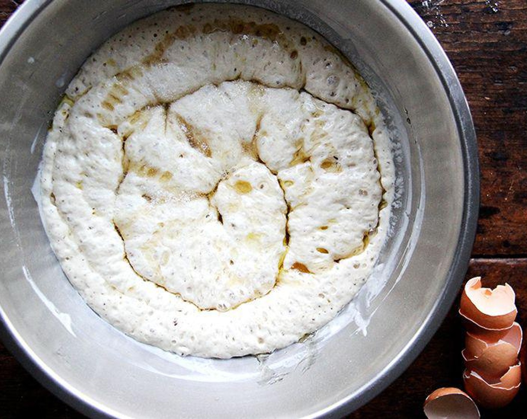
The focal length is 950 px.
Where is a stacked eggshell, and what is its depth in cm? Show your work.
Pixel: (490, 344)
Opposite edges: (479, 277), (494, 407)
Size in pixels = √((494 − 479)² + (407 − 277)²) = 131 px
Real size ≈ 9.9 cm
Distance from the camera = focal length × real size ÷ size in pixels = 950 × 9.9 ÷ 131 = 71.8 cm
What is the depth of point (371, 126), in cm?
72.1
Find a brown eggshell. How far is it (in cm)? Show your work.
Pixel: (488, 304)
Opposite edges: (462, 293), (515, 317)
Size in pixels = √((515 − 462)² + (317 − 293)²) = 58 px
Real size ≈ 4.3 cm
Distance from the camera = focal length × real size ÷ size in pixels = 950 × 4.3 ÷ 58 = 70.4 cm
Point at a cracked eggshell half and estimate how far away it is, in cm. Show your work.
Pixel: (492, 352)
Opposite edges: (465, 363), (521, 342)
Size in pixels = √((521 − 465)² + (363 − 342)²) = 60 px
Real size ≈ 4.5 cm
Distance from the camera = focal length × real size ÷ size in pixels = 950 × 4.5 ÷ 60 = 71.2 cm
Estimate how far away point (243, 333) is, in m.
0.722
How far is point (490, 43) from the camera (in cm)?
72.7
